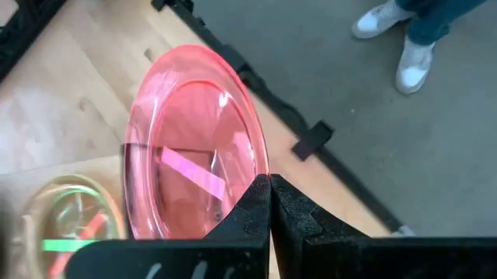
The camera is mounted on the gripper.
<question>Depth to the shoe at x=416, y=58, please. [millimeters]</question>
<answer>929 millimeters.</answer>
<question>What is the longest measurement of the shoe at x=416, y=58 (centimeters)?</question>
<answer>18.0 centimeters.</answer>
